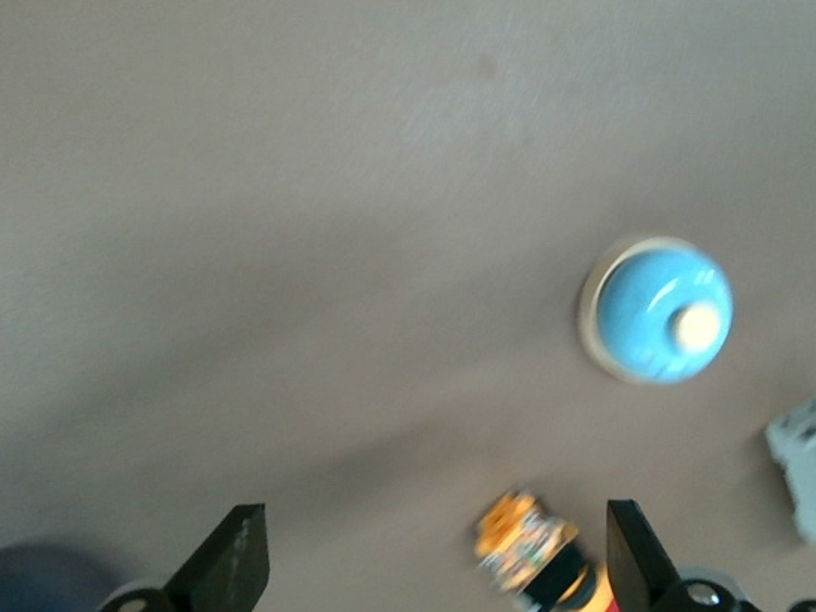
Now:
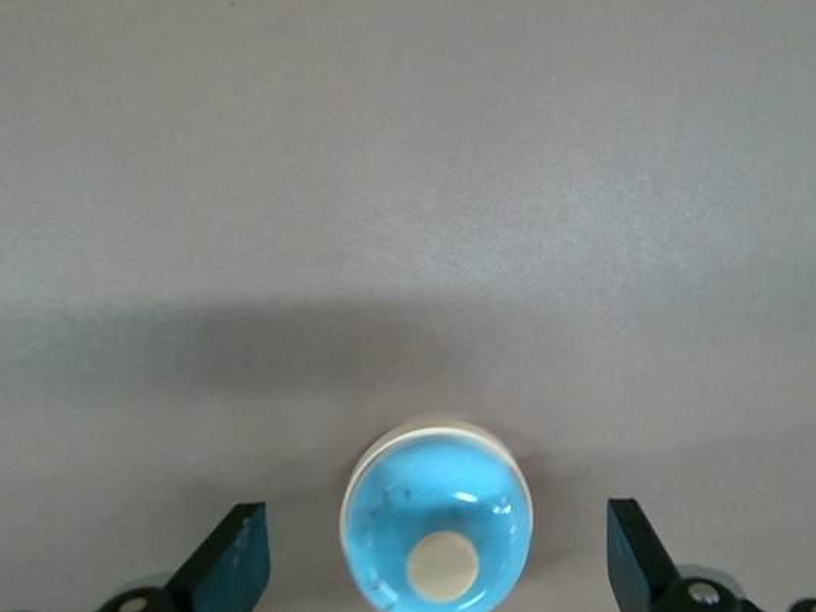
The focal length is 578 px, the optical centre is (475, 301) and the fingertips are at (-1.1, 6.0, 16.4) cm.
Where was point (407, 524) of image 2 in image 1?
[662, 313]
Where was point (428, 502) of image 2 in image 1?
[671, 293]
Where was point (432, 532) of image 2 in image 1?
[683, 309]
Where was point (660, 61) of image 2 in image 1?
out of view
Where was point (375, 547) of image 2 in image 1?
[646, 334]
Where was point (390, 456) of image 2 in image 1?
[619, 277]
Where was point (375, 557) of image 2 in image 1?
[648, 340]
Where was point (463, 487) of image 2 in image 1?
[687, 277]
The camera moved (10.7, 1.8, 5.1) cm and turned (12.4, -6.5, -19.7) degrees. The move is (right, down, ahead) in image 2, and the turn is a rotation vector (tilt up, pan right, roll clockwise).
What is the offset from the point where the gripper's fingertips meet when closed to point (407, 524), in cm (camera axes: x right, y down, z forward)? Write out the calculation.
Same point in image 1: (662, 313)
Lens distortion: small
Without the rotation = (662, 313) rotated by (-12.4, 6.5, 19.7) degrees = (707, 523)
Shift in x = 707 - 407 = 300 px
Pixels from centre = 707 - 475 = 232 px
Depth = (focal length * move right - pixels from centre * move ahead) / shift = (578 * 10.7 - 232 * 5.1) / 300 = (6184.6 - 1183.2) / 300 = 5001.4 / 300 = 16.7 cm
Right of the camera = (x - centre x) * depth / focal length = (407 - 475) * 16.7 / 578 = -2.0 cm
Down from the camera = (y - centre y) * depth / focal length = (524 - 301) * 16.7 / 578 = 6.4 cm
From the fingertips = (right, down, depth) - fingertips = (-2.0, 6.4, 16.7) - (-1.1, 6.0, 16.4) = (-0.9, 0.4, 0.3) cm
Between the fingers? yes
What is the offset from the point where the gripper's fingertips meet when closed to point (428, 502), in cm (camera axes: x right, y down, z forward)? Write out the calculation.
Same point in image 1: (671, 293)
Lens distortion: small
Without the rotation = (671, 293) rotated by (-12.4, 6.5, 19.7) degrees = (723, 505)
Shift in x = 723 - 428 = 295 px
Pixels from centre = 723 - 475 = 248 px
Depth = (focal length * move right - pixels from centre * move ahead) / shift = (578 * 10.7 - 248 * 5.1) / 295 = (6184.6 - 1264.8) / 295 = 4919.8 / 295 = 16.7 cm
Right of the camera = (x - centre x) * depth / focal length = (428 - 475) * 16.7 / 578 = -1.4 cm
Down from the camera = (y - centre y) * depth / focal length = (502 - 301) * 16.7 / 578 = 5.8 cm
From the fingertips = (right, down, depth) - fingertips = (-1.4, 5.8, 16.7) - (-1.1, 6.0, 16.4) = (-0.3, -0.2, 0.3) cm
Between the fingers? yes
